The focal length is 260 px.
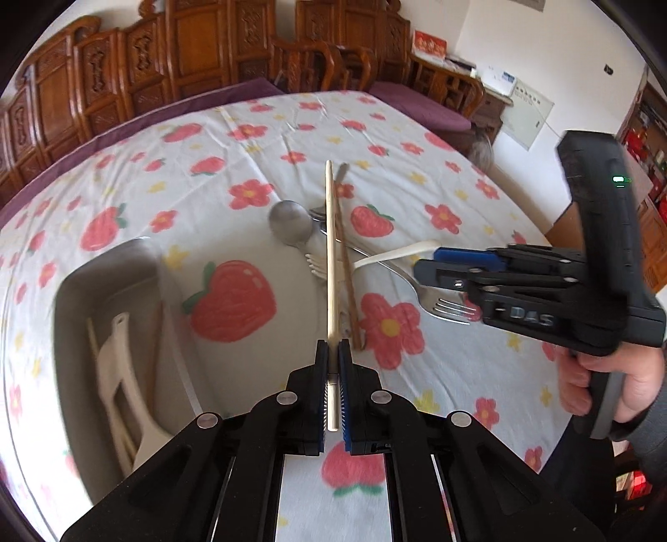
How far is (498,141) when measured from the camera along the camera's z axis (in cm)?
129.0

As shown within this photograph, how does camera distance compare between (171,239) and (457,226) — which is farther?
(457,226)

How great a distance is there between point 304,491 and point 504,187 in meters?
1.952

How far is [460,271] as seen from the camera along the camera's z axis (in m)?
0.146

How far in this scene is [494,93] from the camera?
95.3 cm

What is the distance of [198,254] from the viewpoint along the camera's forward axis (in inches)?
8.83

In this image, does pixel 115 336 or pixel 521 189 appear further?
pixel 521 189

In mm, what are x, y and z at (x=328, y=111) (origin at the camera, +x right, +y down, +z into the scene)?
(-9, -357, 445)

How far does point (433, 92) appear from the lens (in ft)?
3.309

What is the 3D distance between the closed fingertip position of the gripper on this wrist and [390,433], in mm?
70

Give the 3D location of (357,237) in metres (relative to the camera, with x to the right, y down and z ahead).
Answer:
(0.026, -0.048, 0.262)

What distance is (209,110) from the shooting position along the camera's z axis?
410 millimetres

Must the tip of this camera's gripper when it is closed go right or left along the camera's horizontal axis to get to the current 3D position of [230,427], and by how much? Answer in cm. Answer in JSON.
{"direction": "left", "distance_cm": 3.3}

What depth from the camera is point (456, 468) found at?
0.051m

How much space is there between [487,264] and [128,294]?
31.2cm

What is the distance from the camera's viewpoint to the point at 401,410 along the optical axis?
0.235 feet

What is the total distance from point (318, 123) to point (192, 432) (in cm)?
48.1

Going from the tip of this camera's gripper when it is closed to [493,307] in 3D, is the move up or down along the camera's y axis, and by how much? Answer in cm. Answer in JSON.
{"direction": "up", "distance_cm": 2.3}

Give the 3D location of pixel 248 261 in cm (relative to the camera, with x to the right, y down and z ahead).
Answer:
(-7.8, -2.1, 22.8)

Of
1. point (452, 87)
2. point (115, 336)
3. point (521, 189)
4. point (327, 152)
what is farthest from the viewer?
point (521, 189)

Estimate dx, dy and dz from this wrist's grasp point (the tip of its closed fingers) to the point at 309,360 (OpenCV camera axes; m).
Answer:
(-0.018, 0.024, 0.060)

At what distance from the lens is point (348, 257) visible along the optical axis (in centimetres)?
24.5

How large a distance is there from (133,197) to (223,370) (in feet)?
0.899

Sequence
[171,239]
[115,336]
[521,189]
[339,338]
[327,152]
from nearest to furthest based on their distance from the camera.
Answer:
[339,338], [115,336], [171,239], [327,152], [521,189]

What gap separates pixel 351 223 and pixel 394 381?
0.167 meters

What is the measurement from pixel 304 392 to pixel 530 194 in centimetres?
188.6

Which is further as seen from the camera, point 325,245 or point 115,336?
point 325,245
